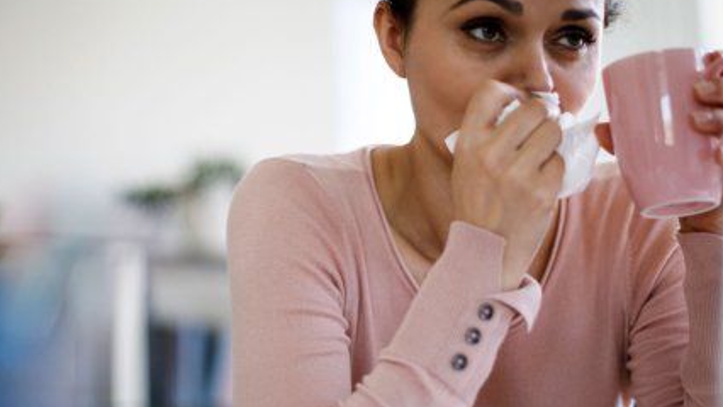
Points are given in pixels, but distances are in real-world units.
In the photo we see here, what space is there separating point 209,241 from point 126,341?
0.57 meters

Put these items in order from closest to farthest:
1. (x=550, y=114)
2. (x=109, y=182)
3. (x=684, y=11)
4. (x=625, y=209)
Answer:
(x=550, y=114) < (x=625, y=209) < (x=684, y=11) < (x=109, y=182)

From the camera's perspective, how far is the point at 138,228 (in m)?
3.44

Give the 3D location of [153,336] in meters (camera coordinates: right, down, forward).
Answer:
(-0.74, 0.47, 3.07)

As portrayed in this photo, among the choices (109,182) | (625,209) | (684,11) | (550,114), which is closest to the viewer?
(550,114)

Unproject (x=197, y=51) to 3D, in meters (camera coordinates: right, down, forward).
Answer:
(-0.70, -0.65, 3.70)

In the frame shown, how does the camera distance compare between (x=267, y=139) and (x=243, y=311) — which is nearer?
(x=243, y=311)

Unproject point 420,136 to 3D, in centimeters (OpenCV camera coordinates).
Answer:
(7, -8, 103)

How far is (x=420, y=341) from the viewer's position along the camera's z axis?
71 centimetres

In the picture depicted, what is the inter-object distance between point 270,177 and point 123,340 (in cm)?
215

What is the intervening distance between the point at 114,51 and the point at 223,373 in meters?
1.38

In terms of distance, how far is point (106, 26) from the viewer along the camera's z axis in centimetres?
351

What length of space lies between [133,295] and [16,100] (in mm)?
912

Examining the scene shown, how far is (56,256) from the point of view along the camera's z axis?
2.55 m

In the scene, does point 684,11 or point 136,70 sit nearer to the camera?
point 684,11

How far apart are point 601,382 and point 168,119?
286 centimetres

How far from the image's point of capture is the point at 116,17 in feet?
11.6

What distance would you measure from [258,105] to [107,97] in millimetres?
651

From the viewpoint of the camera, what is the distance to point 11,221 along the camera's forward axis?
320cm

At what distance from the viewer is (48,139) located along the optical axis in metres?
3.31

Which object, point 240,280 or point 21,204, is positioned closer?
point 240,280

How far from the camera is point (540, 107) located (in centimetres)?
79

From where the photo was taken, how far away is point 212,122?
3.67 m
